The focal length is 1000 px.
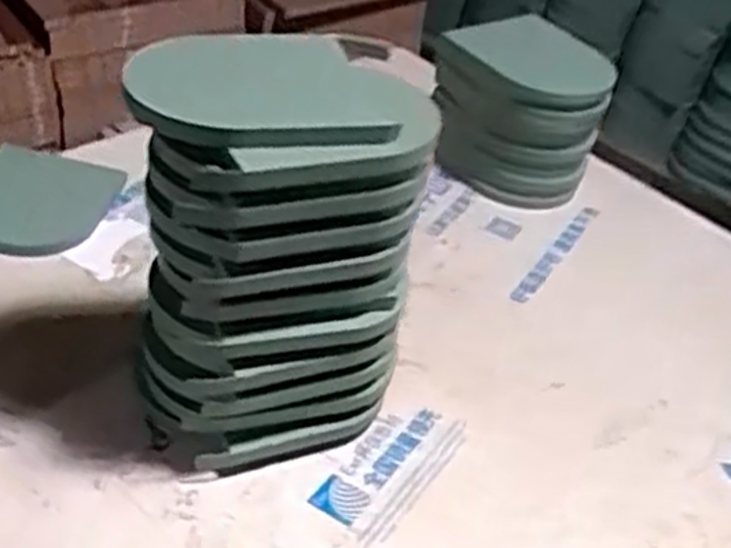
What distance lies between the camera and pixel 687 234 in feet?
3.74

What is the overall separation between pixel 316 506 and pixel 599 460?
0.832 ft

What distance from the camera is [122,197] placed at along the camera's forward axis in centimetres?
102.8

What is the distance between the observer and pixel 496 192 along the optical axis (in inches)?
44.01

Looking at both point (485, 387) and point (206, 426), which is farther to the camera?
point (485, 387)

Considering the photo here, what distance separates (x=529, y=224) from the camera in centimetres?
111.4

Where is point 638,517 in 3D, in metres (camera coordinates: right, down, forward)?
(0.217, 0.197, 0.820)

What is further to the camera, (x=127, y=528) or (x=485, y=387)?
(x=485, y=387)

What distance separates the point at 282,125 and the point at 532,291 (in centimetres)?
45.6

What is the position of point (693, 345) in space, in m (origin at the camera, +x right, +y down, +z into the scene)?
(0.317, 0.073, 1.025)

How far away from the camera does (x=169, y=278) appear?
2.492 feet

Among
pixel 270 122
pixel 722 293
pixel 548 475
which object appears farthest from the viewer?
pixel 722 293

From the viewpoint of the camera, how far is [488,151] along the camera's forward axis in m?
1.10

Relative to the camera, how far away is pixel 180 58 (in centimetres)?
68.8

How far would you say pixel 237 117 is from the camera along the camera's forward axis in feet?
2.15

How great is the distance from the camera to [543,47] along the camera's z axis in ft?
3.46

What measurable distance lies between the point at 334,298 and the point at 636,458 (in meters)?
0.32

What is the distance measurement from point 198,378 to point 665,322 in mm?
526

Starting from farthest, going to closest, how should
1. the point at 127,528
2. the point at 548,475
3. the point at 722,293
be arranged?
the point at 722,293 > the point at 548,475 > the point at 127,528

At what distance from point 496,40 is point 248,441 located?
54.4cm

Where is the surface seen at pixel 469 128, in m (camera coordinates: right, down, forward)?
(0.106, -0.152, 1.103)

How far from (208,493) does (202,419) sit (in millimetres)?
59

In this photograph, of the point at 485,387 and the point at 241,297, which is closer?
the point at 241,297
